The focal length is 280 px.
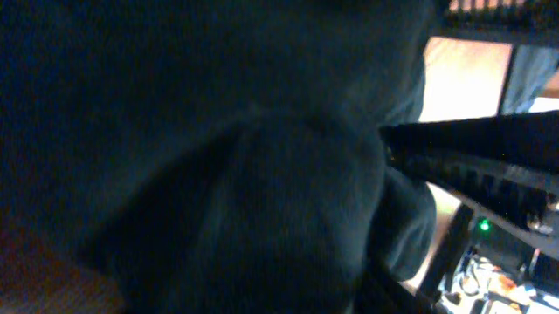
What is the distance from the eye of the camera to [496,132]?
74 mm

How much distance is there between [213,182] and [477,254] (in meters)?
0.470

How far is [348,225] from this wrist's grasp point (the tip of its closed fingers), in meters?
0.031

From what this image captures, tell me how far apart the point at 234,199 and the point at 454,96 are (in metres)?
0.262

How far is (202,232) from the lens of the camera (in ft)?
0.221

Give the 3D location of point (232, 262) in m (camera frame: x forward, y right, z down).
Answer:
(0.067, -0.011, 0.025)

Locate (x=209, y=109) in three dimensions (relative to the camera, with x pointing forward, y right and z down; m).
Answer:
(0.077, -0.019, -0.013)

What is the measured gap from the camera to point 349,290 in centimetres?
7.2

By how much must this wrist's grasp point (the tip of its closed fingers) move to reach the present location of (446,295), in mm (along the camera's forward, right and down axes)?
(295, 232, 158)

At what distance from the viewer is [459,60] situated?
0.802 feet

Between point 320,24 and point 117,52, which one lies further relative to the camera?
point 320,24

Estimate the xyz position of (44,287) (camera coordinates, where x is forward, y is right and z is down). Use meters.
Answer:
(0.066, -0.055, 0.031)

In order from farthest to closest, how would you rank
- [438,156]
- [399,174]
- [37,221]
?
[399,174] → [438,156] → [37,221]

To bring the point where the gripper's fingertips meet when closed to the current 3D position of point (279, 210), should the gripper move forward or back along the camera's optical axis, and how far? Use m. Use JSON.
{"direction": "back", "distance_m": 0.025}

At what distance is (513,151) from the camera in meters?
0.070

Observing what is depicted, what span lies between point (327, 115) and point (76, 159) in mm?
68

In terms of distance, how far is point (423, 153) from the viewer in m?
0.091

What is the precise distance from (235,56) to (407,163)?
74 mm

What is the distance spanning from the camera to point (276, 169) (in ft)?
0.242

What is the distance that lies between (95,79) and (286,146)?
4.8 cm

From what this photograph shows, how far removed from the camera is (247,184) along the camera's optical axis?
7.2 centimetres

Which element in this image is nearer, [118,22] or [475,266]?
[118,22]

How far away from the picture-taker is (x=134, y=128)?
0.068m

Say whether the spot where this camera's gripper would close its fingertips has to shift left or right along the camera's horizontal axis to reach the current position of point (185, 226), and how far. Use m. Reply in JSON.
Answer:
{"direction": "left", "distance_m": 0.022}

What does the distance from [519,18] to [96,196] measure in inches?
6.94

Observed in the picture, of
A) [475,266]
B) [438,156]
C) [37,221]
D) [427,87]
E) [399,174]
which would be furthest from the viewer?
[475,266]
